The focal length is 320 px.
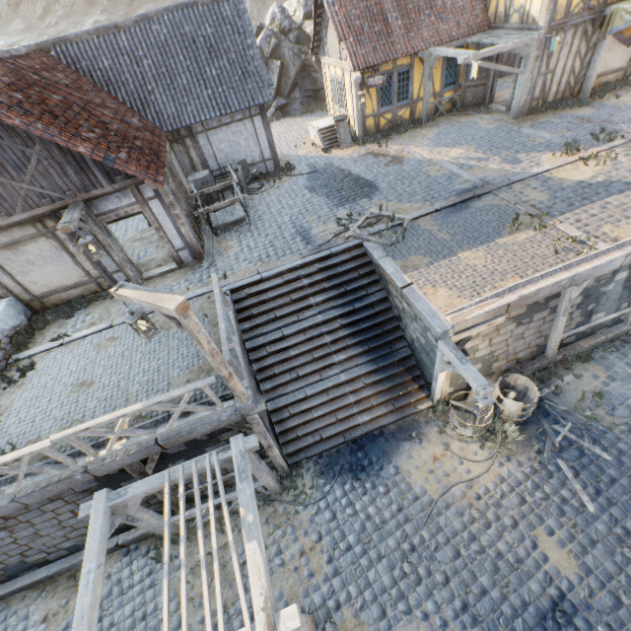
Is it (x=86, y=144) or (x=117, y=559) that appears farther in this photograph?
(x=117, y=559)

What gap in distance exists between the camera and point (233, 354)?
274 inches

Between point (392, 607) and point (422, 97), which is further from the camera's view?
point (422, 97)

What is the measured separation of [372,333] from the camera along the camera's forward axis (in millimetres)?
9414

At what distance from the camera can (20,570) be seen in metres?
7.75

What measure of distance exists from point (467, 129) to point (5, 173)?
16463 mm

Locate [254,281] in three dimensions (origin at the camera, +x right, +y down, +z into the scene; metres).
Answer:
(-1.83, -1.03, 9.53)

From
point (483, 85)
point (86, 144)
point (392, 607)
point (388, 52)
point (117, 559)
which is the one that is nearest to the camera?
point (392, 607)

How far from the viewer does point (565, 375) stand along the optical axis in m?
9.18

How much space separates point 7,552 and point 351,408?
881 cm

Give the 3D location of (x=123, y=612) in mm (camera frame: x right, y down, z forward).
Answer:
(-4447, 6893, 7316)

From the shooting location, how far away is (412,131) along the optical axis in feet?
49.9

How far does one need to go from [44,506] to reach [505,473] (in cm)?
1061

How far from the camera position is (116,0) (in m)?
50.0

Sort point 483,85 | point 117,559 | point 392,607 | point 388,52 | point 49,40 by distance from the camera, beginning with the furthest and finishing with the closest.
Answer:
point 483,85, point 388,52, point 49,40, point 117,559, point 392,607

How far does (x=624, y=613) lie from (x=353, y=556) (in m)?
5.10

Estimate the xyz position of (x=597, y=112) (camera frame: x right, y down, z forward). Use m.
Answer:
(11.58, -8.30, 12.93)

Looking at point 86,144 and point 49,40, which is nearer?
point 86,144

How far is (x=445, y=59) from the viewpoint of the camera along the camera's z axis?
14.3 meters

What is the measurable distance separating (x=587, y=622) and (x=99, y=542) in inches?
358

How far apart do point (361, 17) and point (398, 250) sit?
36.4 ft

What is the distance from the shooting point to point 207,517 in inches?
324

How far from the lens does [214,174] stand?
14070mm
